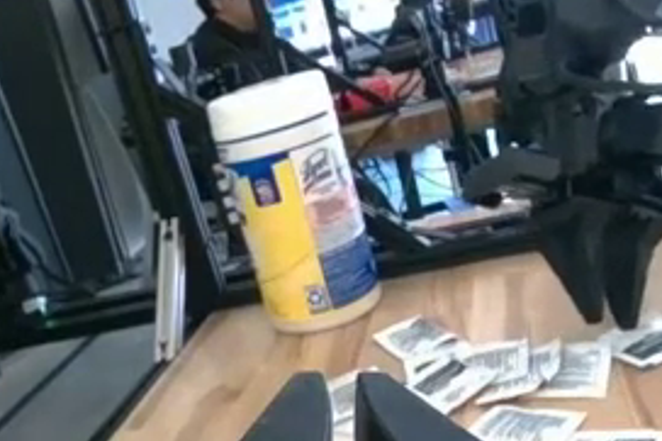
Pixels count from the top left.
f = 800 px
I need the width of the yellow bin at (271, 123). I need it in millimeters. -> I'd say 98 millimeters.
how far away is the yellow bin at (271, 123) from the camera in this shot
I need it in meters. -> Its depth is about 0.650 meters.
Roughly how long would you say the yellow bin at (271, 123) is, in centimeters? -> Roughly 21.4 centimeters at its longest.
